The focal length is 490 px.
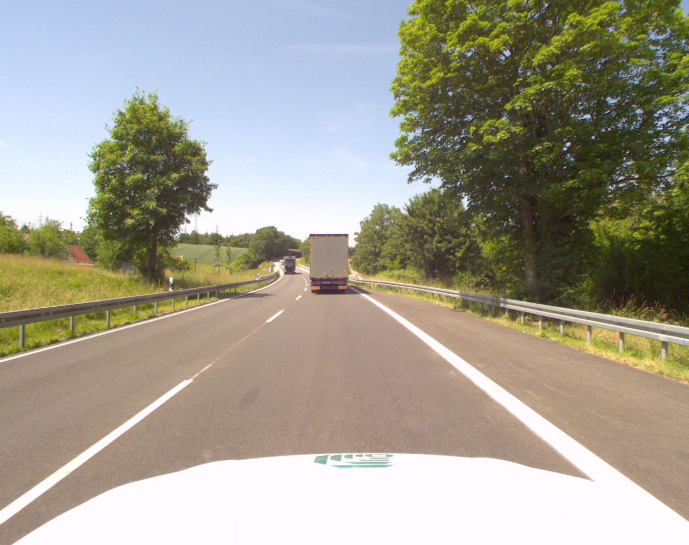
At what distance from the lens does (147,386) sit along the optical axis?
20.7ft

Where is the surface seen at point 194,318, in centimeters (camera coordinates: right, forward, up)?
(-465, 1515, -140)

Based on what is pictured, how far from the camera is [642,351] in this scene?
9692 millimetres

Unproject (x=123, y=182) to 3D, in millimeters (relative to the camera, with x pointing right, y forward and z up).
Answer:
(-12021, 26554, 4810)

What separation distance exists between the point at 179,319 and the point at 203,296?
12.7 metres

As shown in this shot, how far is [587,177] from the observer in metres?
14.5

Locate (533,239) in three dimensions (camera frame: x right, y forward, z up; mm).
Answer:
(6827, 17633, 1184)

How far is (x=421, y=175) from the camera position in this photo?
66.0 feet

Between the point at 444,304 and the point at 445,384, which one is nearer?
the point at 445,384

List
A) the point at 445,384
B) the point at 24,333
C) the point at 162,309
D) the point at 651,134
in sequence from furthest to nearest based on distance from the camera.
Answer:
the point at 162,309
the point at 651,134
the point at 24,333
the point at 445,384

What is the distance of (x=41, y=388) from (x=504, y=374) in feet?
20.1

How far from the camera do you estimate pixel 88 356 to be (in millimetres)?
8666

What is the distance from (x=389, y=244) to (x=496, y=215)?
5570 centimetres

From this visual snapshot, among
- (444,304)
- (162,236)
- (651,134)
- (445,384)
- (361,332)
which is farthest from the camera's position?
(162,236)

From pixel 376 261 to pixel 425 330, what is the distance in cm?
6367

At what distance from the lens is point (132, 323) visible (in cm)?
1388

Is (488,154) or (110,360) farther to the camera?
(488,154)

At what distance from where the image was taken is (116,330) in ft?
41.0

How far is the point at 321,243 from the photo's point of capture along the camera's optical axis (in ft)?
104

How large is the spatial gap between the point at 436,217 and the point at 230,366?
29885 millimetres

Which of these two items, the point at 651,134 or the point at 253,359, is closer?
the point at 253,359

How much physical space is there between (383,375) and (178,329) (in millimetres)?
7299

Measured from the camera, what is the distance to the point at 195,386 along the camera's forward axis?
6244mm
